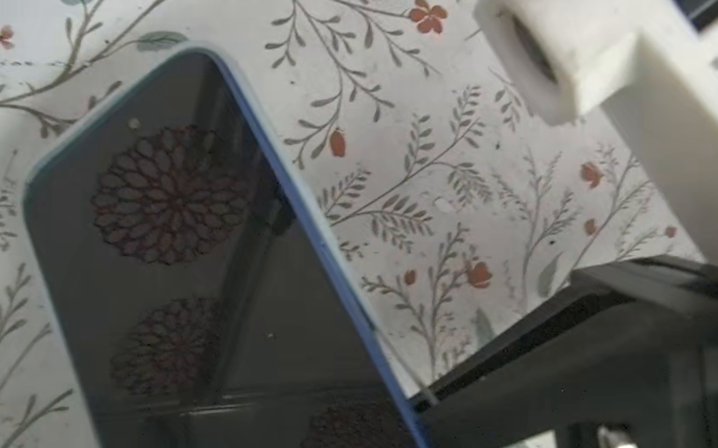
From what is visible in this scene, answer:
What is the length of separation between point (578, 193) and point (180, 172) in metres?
0.21

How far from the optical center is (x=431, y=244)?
10.06 inches

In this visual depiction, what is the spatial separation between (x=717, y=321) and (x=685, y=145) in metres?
0.03

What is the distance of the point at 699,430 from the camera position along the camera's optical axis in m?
0.10

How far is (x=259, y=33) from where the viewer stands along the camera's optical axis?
0.843 ft

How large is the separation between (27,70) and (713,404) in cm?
23.3

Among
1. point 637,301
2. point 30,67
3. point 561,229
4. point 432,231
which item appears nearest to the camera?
point 637,301

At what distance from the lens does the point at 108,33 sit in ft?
0.77

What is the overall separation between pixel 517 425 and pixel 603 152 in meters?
0.22

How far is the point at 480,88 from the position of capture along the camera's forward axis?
0.29 m

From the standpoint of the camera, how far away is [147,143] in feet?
0.49

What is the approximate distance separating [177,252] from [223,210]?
1.5cm

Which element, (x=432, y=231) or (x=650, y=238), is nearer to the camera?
(x=432, y=231)

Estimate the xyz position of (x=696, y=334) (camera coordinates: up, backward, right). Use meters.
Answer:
(-0.019, -0.106, 0.058)

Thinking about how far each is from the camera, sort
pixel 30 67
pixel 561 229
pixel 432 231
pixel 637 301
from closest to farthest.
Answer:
pixel 637 301, pixel 30 67, pixel 432 231, pixel 561 229

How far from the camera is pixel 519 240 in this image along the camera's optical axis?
10.69 inches

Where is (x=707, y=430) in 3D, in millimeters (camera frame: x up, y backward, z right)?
(-34, -105, 60)

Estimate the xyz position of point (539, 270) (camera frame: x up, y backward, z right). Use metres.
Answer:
(-0.021, -0.271, 0.079)

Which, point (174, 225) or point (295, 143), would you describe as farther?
point (295, 143)

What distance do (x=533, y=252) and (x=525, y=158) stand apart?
0.141 feet

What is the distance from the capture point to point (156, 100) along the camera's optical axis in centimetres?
15.1

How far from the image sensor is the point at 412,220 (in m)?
0.26

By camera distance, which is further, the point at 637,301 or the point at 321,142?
the point at 321,142
